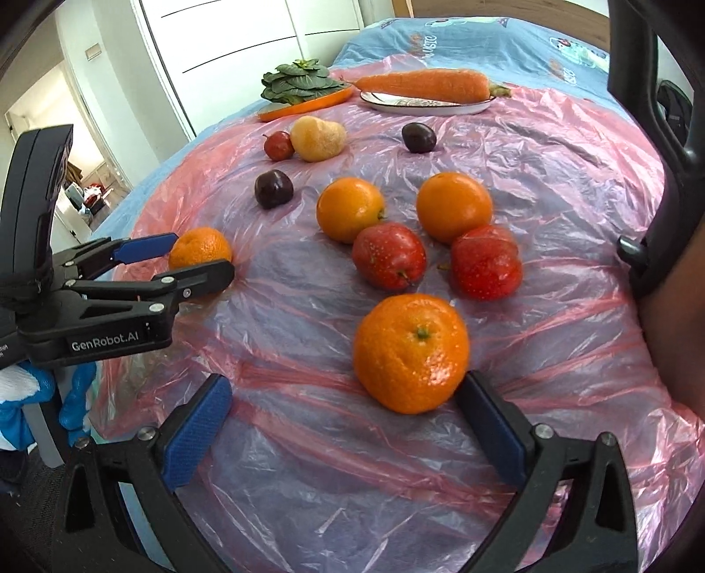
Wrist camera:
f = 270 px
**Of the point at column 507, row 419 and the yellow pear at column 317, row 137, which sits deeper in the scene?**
It would be the yellow pear at column 317, row 137.

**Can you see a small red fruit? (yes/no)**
Yes.

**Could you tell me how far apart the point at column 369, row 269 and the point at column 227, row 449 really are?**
Roughly 9.8 cm in a straight line.

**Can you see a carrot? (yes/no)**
Yes.

